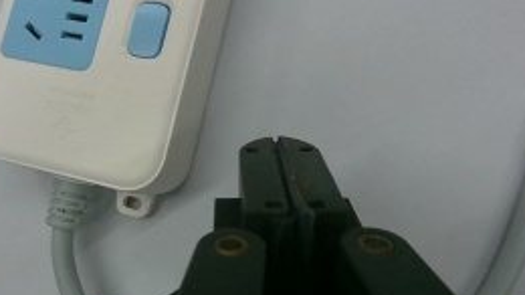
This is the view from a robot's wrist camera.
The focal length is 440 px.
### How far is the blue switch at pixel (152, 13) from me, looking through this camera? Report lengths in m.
It's about 0.137 metres away.

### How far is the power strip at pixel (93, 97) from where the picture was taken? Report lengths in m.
About 0.136 metres from the camera.

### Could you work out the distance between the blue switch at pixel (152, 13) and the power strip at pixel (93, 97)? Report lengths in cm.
Approximately 3.2 centimetres.

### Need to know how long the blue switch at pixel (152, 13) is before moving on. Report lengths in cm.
Roughly 1.8 centimetres.

